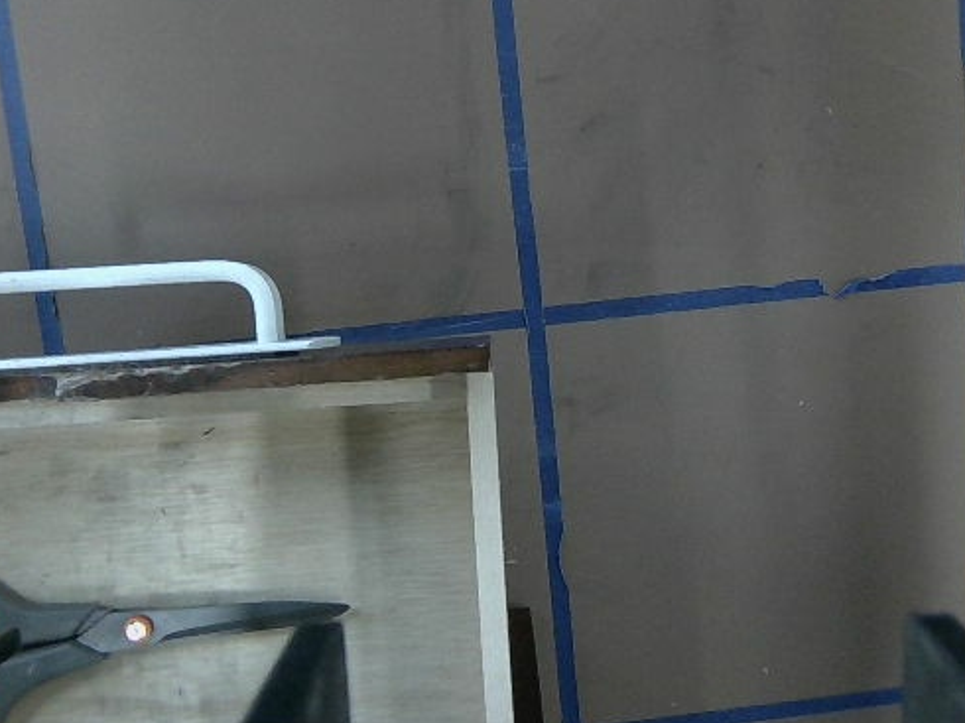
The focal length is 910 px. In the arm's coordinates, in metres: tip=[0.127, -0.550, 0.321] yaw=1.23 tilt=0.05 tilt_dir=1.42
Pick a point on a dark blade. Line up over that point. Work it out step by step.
Dark blade: at (123, 627)
Spot straight below the gripper: (542, 361)
Gap right in the image ≈ -0.173 m
Gap up in the image ≈ -0.084 m
Image right, in the arm's axes = (cos(yaw), sin(yaw)) = (cos(1.23), sin(1.23)) = (0.334, 0.942)
Image up, in the arm's axes = (-sin(yaw), cos(yaw)) = (-0.942, 0.334)
Move = gap right × image right + gap up × image up = -0.173 × (0.334, 0.942) + (-0.084) × (-0.942, 0.334) = (0.021, -0.191) m
New position = tip + move = (0.127, -0.550) + (0.021, -0.191) = (0.148, -0.741) m
Length of the move = √(0.021² + (-0.191)²) = 0.192 m
Lined up before the move (within 0.02 m)? 0.192 ≥ 0.02, so no
